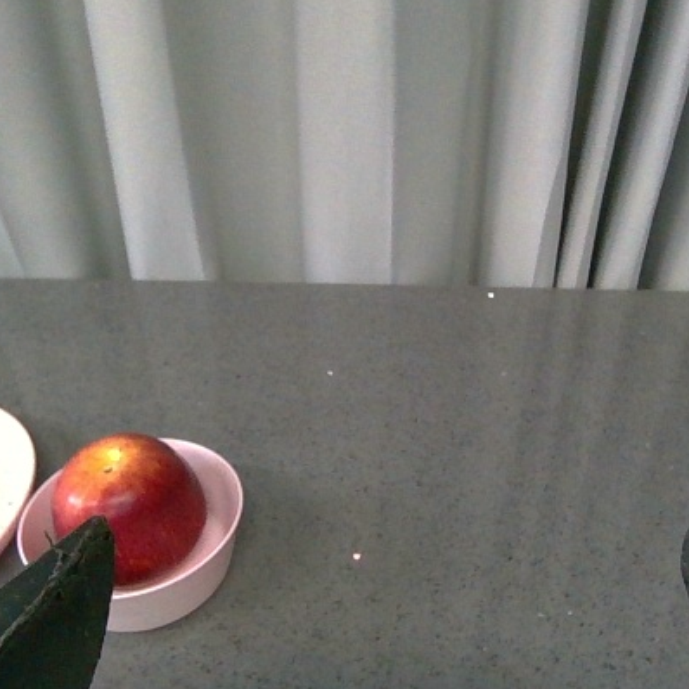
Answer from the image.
Query: How far is the apple located at [127, 478] beyond where the jaws currently end, along the gripper axis?
[A] 15.6 in
[B] 7.8 in
Result: B
Query: Figure out the three-component gripper-frame offset to the bowl located at [146, 606].
[A] 4.2 in right, 7.9 in down, 6.5 in forward
[B] 4.2 in left, 7.9 in down, 6.5 in forward
[C] 4.2 in right, 7.9 in up, 6.5 in forward
[D] 4.2 in left, 7.9 in up, 6.5 in forward
Result: B
Query: Left of the end effector or right of it, where's the apple located at [127, 478]?
[A] right
[B] left
Result: B
